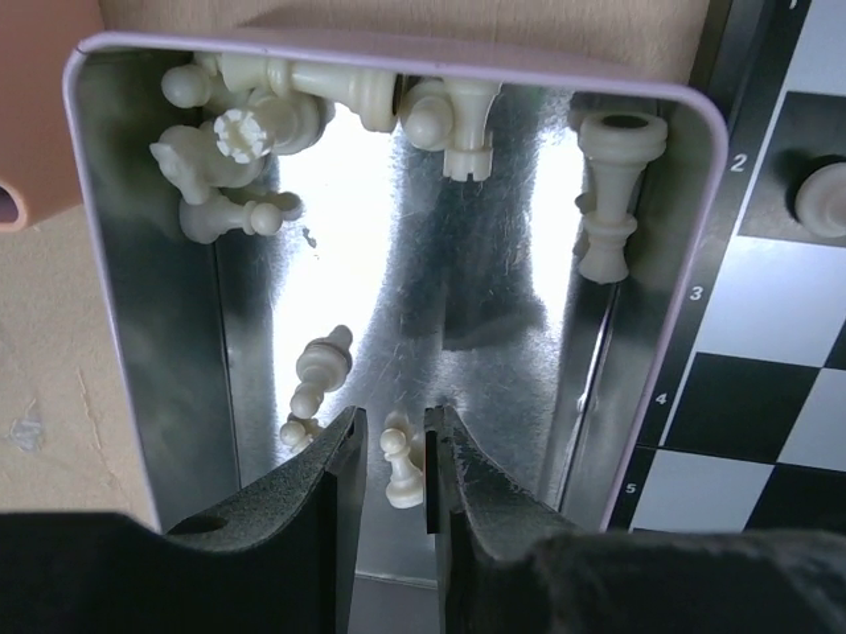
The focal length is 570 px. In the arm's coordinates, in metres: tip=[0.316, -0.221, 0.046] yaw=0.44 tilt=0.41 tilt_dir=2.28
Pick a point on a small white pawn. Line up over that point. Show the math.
Small white pawn: at (324, 362)
Going straight down, the gripper lands at: (417, 365)
Offset right in the picture ≈ -0.029 m
Offset up in the picture ≈ -0.001 m
Picture right, in the arm's axes = (cos(yaw), sin(yaw)) = (cos(0.44), sin(0.44)) = (0.905, 0.426)
Picture up, in the arm's axes = (-sin(yaw), cos(yaw)) = (-0.426, 0.905)
Move = offset right · picture right + offset up · picture up = -0.029 · (0.905, 0.426) + (-0.001) · (-0.426, 0.905) = (-0.026, -0.013) m
Goal = tip + move = (0.316, -0.221) + (-0.026, -0.013) = (0.290, -0.234) m
Distance to move = √((-0.026)² + (-0.013)²) = 0.029 m
Already lined up (within 0.02 m)? 0.029 ≥ 0.02, so no
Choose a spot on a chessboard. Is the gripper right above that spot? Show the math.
Chessboard: at (810, 429)
Going straight down, the gripper lands at: (417, 365)
Offset right in the picture ≈ 0.108 m
Offset up in the picture ≈ -0.005 m
Picture right, in the arm's axes = (cos(yaw), sin(yaw)) = (cos(0.44), sin(0.44)) = (0.905, 0.426)
Picture up, in the arm's axes = (-sin(yaw), cos(yaw)) = (-0.426, 0.905)
Move = offset right · picture right + offset up · picture up = 0.108 · (0.905, 0.426) + (-0.005) · (-0.426, 0.905) = (0.100, 0.041) m
Goal = tip + move = (0.316, -0.221) + (0.100, 0.041) = (0.416, -0.180) m
Distance to move = √(0.100² + 0.041²) = 0.108 m
Lined up (within 0.02 m)? 0.108 ≥ 0.02, so no
